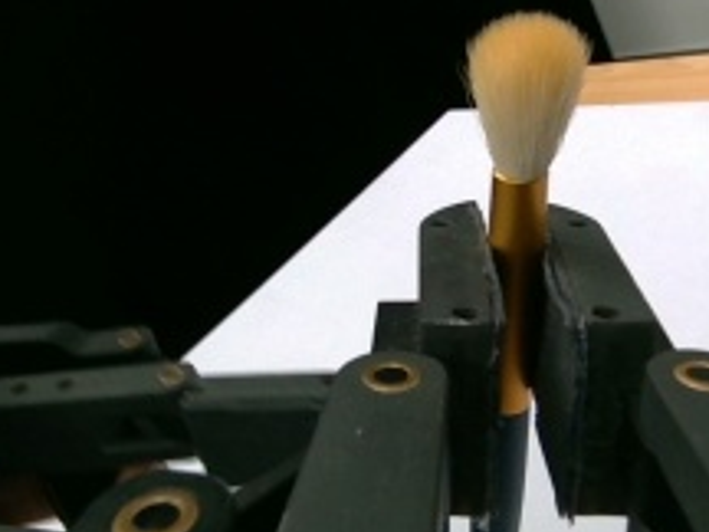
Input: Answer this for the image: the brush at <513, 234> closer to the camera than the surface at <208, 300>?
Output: yes
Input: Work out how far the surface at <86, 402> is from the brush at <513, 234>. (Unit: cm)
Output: 10 centimetres
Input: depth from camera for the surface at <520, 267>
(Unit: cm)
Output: 9 centimetres
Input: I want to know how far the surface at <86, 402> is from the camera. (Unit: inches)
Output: 6 inches
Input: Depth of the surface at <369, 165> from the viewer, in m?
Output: 1.60 metres
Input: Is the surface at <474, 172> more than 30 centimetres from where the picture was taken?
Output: yes
